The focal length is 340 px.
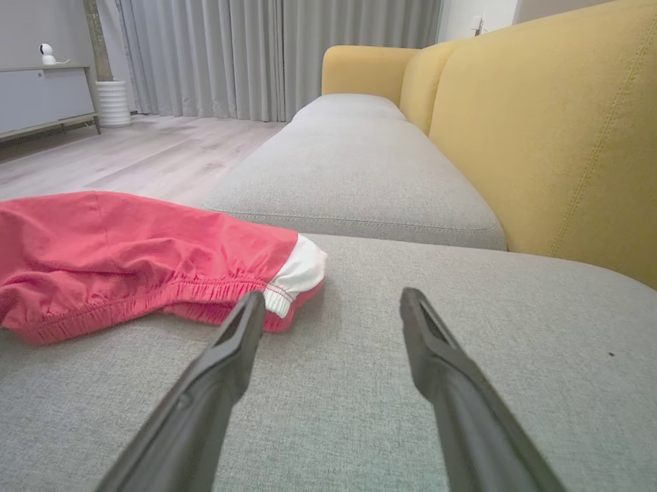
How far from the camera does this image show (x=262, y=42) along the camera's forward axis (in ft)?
11.266

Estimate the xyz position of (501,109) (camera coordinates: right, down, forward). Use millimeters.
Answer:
(370, -292, 739)

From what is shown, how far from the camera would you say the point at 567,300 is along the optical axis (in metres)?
0.307

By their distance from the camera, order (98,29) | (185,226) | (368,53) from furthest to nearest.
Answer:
(98,29), (368,53), (185,226)

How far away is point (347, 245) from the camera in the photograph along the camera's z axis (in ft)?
1.272

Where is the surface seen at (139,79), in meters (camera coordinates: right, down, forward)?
(-2.025, -1.782, 3.687)

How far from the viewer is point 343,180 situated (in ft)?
2.112

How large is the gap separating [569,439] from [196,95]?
166.50 inches

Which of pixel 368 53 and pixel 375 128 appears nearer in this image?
pixel 375 128

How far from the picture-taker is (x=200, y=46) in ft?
11.473

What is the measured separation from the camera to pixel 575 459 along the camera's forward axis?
0.549 ft

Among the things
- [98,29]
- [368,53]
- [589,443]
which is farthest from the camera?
[98,29]

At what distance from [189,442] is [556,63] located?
2.330 feet

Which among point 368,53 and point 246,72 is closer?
point 368,53

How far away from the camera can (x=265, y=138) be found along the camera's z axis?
2.890 m

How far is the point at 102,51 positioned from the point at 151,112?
871 millimetres

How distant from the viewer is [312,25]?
10.953 feet

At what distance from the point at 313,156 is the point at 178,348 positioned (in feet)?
2.028

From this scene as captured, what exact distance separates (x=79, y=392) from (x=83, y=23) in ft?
12.735

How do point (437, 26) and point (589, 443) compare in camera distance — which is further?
point (437, 26)

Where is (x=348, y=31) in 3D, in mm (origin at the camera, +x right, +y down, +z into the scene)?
(185, -2041, 3344)

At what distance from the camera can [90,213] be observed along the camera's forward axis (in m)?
0.276

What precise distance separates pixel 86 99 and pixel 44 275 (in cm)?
315.2
